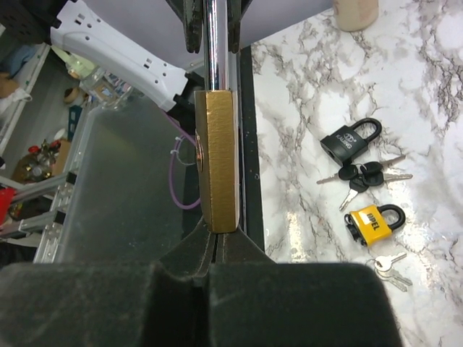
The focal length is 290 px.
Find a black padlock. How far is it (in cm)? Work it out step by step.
Position in the image: (344, 144)
Opposite edges: (343, 125), (364, 151)
Span in pixels = sqrt((364 - 343)^2 + (151 - 125)^2) = 33 px
Actual span: about 5.2 cm
Distance from the camera = focal length * actual span / span in pixels = 290 * 5.2 / 33 = 45.7 cm
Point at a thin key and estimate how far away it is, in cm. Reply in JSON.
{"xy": [357, 187], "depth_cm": 41.3}
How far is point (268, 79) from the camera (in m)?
0.61
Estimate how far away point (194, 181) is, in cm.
57.4
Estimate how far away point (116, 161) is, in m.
0.74
